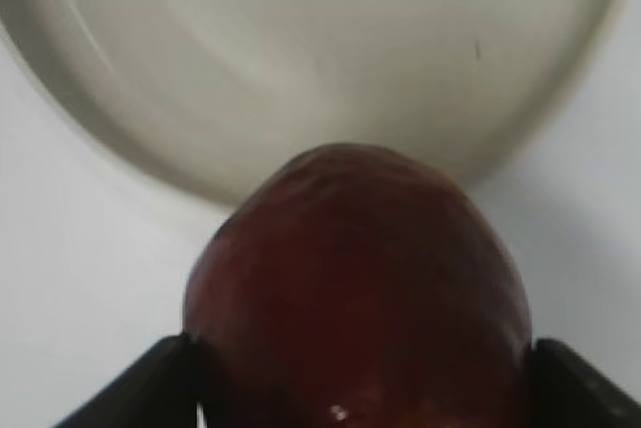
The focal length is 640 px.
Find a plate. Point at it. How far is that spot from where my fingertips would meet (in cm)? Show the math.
Where the fingertips would meet: at (359, 405), depth ≈ 12.0 cm
Plate: at (213, 51), depth ≈ 21.6 cm
Forward = object depth - fingertip depth = 21.6 - 12.0 = 9.6 cm
Right of the fingertips ≈ -4.7 cm
Down from the fingertips ≈ -9.1 cm
Straight-line distance = √(forward² + right² + down²) = √(9.6² + (-4.7)² + (-9.1)²) = 14.0 cm
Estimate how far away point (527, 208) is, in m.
0.218
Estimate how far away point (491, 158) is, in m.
0.213
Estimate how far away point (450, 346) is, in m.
0.094
